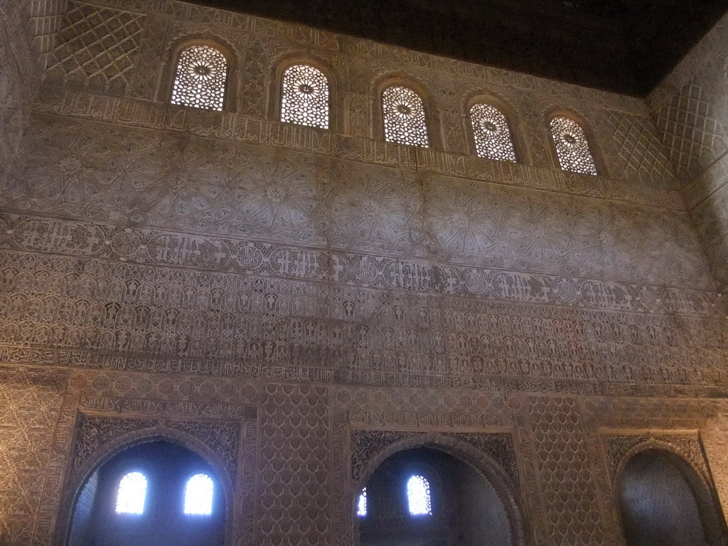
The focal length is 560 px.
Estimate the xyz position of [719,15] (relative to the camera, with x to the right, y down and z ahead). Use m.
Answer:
(4.82, -3.49, 7.65)

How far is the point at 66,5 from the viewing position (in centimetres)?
627

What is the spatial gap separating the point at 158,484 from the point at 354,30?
6318 millimetres

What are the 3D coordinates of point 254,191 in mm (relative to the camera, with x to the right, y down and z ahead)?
(-1139, -850, 5883)

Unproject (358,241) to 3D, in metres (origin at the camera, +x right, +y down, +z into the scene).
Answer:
(-0.06, -0.33, 5.96)

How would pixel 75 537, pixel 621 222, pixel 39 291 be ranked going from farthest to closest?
1. pixel 621 222
2. pixel 75 537
3. pixel 39 291

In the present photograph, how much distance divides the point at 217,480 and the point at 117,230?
8.02 feet

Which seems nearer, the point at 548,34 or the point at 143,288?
the point at 143,288

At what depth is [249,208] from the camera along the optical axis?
19.0ft

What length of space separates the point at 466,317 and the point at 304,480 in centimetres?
234

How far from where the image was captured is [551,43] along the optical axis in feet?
27.8

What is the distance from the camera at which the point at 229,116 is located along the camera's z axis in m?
6.21

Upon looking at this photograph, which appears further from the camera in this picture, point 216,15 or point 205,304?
point 216,15

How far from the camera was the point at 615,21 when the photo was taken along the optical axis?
905cm

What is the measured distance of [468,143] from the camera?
7.18m

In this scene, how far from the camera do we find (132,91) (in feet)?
19.8

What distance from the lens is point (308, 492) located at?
185 inches

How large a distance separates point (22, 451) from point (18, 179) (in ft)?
8.06

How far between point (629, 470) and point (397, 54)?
6084 millimetres

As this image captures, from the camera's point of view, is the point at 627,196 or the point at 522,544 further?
the point at 627,196

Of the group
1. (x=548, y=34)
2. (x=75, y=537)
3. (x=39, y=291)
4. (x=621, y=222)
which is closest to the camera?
(x=39, y=291)

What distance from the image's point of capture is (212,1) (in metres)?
6.92

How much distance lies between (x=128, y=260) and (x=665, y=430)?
5.71 m
